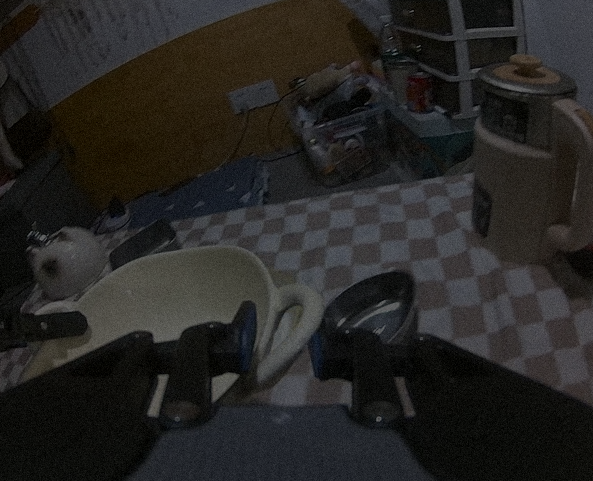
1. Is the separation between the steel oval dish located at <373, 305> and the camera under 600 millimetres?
yep
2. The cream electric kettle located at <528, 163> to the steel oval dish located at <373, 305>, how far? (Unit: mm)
227
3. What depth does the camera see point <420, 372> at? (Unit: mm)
78
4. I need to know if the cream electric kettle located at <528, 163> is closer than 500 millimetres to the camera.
yep
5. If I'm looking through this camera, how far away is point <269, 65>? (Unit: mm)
1065
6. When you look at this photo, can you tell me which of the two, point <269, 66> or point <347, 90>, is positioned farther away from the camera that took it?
point <269, 66>
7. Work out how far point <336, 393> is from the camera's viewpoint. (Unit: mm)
310
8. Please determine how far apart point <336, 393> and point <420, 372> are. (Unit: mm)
260
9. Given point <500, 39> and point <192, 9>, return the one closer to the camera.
point <500, 39>
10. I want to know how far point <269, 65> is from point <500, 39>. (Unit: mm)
771
